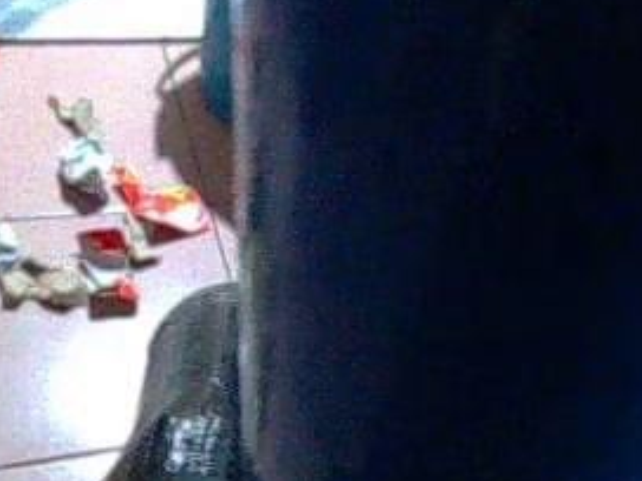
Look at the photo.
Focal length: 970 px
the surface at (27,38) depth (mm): 1230
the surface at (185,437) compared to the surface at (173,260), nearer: surface at (185,437)
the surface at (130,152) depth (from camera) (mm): 1161
